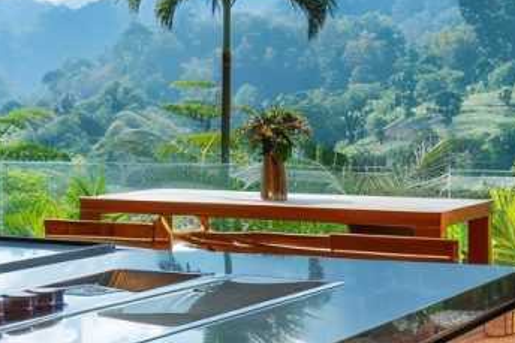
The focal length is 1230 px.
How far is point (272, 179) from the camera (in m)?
5.941
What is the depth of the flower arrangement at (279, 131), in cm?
591.8
